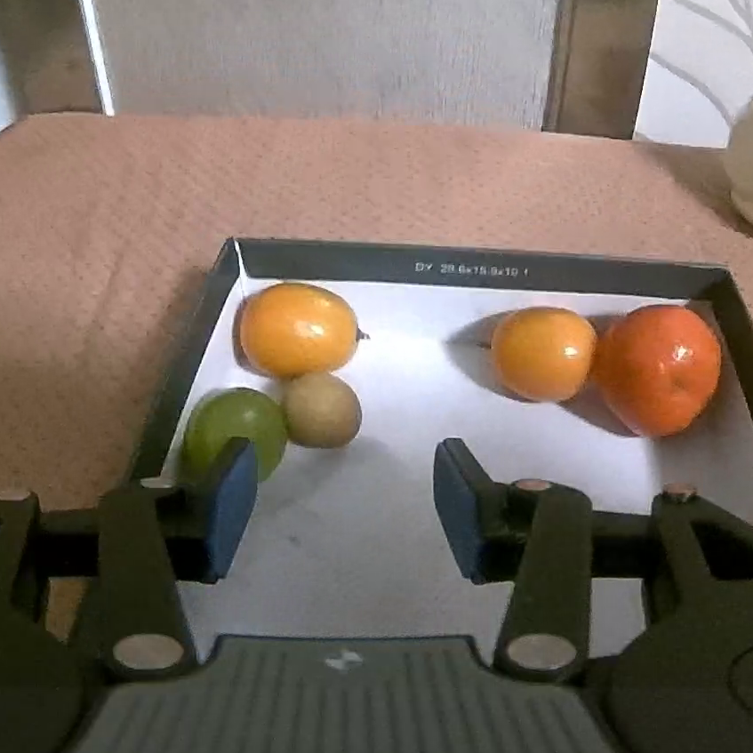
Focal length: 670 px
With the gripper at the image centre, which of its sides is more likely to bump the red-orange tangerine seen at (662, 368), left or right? right
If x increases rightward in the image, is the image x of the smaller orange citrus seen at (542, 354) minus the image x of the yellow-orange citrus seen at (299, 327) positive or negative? positive
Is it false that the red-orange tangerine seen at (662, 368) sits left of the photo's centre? yes
